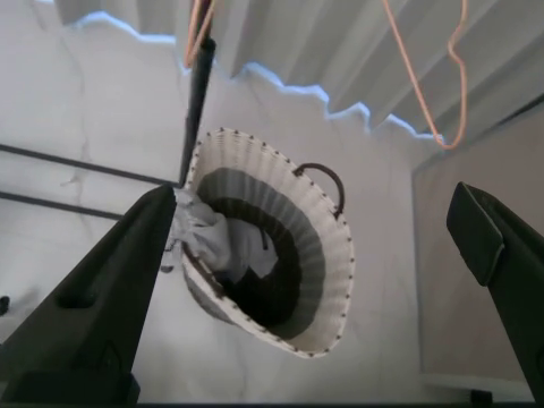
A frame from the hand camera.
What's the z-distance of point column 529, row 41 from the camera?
around 1.043 meters

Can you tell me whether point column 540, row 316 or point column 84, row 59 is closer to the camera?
point column 540, row 316

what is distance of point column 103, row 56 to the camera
around 1.315 meters

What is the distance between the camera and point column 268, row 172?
around 0.915 meters

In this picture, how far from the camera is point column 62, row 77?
around 1.248 meters

